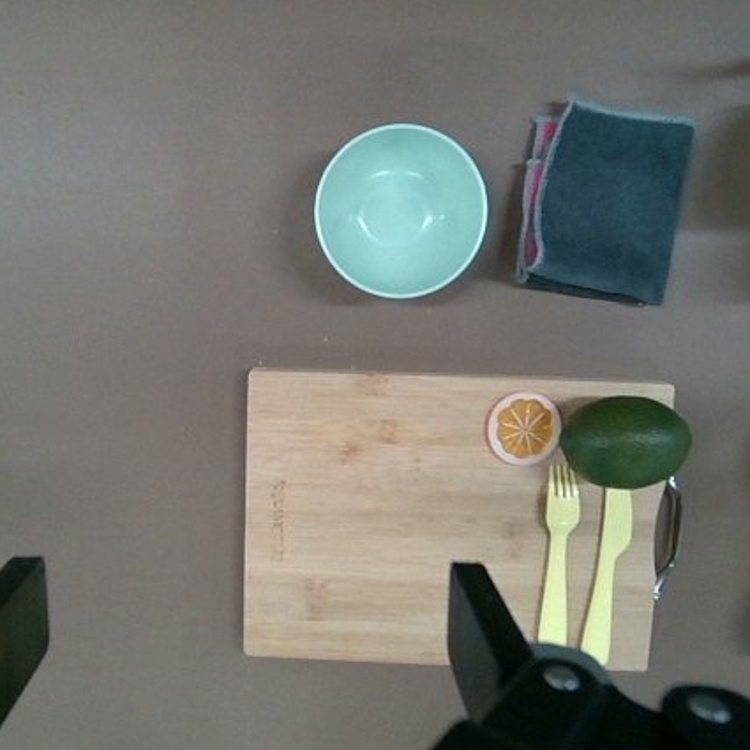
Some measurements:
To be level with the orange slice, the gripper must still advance 35.4 centimeters.
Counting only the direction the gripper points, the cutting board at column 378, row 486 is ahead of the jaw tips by 36.3 centimeters.
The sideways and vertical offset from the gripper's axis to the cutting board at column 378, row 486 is 7.7 centimeters right and 10.6 centimeters down.
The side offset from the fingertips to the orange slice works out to 18.7 centimeters right.
